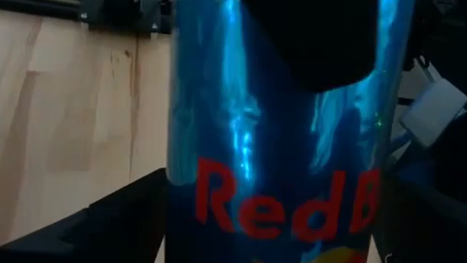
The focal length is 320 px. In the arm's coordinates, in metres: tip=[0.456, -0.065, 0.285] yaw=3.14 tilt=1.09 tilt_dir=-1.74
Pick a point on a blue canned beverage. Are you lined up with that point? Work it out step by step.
Blue canned beverage: at (277, 147)
Going straight down, the gripper lands at: (275, 185)
Error right in the picture ~ -0.019 m
Error up in the picture ~ -0.022 m (measured parallel to the ground, though from here the point appears above the landing spot)
Picture right, in the arm's axes = (cos(yaw), sin(yaw)) = (cos(3.14), sin(3.14)) = (-1.000, 0.002)
Picture up, in the arm's axes = (-sin(yaw), cos(yaw)) = (-0.002, -1.000)
Move = error right * picture right + error up * picture up = -0.019 * (-1.000, 0.002) + (-0.022) * (-0.002, -1.000) = (0.019, 0.022) m
Target = tip + move = (0.456, -0.065) + (0.019, 0.022) = (0.475, -0.043) m
Length of the move = sqrt(0.019**2 + 0.022**2) = 0.029 m
Lined up (within 0.02 m)? 0.029 >= 0.02, so no
